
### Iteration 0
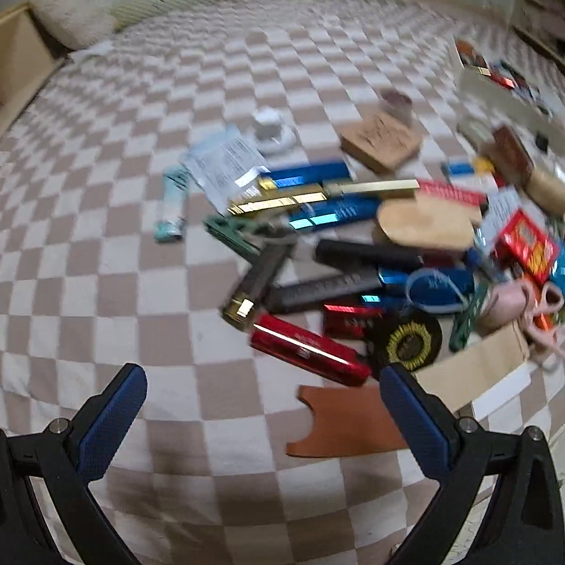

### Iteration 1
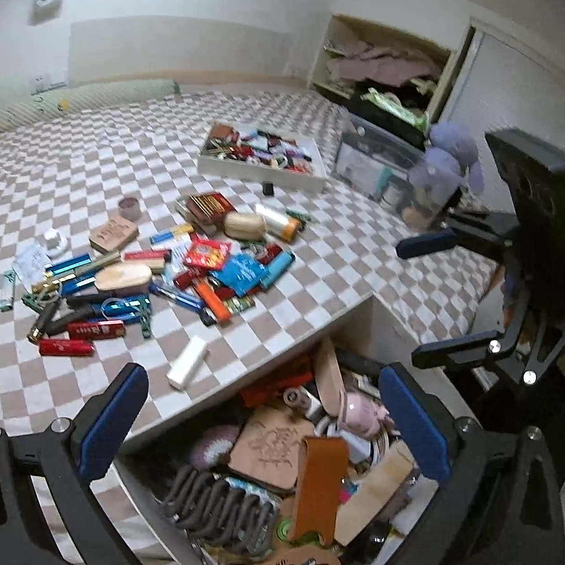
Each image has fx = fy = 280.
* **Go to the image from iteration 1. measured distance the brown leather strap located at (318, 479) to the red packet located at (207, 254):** 0.34m.
